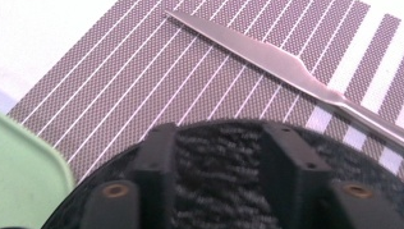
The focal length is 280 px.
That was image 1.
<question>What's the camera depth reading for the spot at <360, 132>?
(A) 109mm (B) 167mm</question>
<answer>B</answer>
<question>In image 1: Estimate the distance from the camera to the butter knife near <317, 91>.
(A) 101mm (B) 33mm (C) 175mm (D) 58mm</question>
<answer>C</answer>
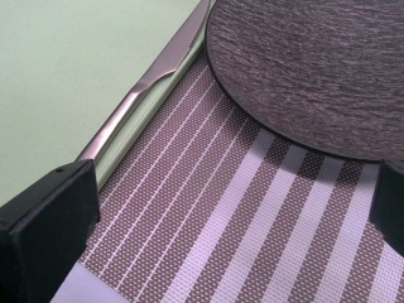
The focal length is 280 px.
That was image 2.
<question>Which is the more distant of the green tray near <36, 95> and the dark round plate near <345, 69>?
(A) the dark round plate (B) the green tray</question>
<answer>B</answer>
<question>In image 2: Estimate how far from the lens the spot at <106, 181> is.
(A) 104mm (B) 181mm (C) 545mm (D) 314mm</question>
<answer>B</answer>
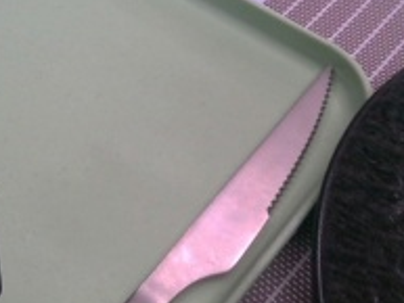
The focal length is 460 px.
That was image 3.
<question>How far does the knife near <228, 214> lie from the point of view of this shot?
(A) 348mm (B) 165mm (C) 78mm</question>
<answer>B</answer>
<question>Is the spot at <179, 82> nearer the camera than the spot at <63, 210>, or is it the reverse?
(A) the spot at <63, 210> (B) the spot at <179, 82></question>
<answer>A</answer>
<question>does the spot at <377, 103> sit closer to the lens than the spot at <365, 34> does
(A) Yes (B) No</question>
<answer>A</answer>
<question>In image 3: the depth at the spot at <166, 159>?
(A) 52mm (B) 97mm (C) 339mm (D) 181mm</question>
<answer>D</answer>
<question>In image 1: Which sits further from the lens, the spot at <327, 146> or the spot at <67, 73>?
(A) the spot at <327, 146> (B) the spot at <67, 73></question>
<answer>B</answer>
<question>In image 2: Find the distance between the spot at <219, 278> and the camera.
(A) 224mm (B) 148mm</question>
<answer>B</answer>
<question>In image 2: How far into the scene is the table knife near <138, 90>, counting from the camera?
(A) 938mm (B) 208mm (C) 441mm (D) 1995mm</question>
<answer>B</answer>
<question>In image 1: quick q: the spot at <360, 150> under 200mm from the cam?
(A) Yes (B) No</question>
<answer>A</answer>
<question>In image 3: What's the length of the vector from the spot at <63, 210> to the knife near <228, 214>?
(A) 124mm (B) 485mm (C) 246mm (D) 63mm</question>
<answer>D</answer>
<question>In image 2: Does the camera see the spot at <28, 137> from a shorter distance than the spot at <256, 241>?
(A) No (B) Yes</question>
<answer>A</answer>
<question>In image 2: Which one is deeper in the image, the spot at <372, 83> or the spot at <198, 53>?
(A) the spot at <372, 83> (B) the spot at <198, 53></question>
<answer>B</answer>
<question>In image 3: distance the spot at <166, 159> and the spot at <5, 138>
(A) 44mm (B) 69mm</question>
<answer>B</answer>
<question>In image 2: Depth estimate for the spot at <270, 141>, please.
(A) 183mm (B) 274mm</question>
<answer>A</answer>
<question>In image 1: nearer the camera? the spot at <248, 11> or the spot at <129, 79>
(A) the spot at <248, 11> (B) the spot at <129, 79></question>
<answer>B</answer>
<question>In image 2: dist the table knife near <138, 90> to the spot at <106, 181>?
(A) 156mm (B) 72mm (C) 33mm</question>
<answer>B</answer>
